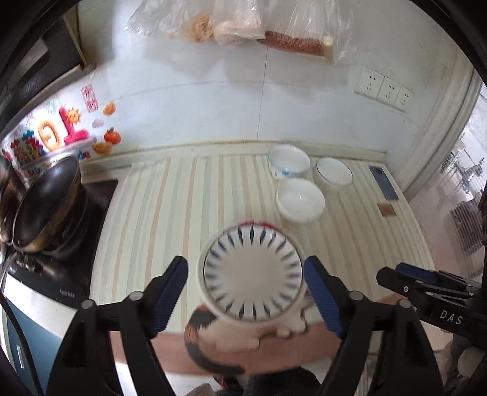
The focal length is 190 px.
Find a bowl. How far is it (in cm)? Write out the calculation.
Location: (300, 201)
Edges: (300, 178), (300, 223)
Span in pixels = 223 - 178 = 45 px
Actual span: about 11.5 cm
Depth = focal length * actual span / span in pixels = 190 * 11.5 / 45 = 48.6 cm
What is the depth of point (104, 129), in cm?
40.5
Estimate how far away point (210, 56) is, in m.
0.311
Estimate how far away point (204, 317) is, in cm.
30.4
